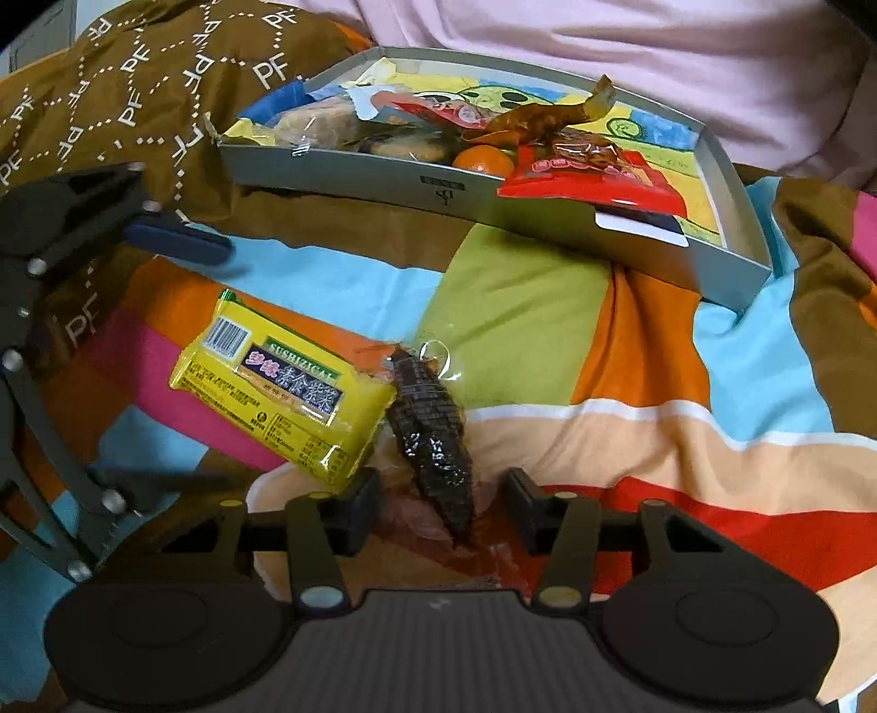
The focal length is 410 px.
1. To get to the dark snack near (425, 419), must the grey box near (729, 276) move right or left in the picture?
Left.
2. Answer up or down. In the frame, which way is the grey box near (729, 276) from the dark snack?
Up.
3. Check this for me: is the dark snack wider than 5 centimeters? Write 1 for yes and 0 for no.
0
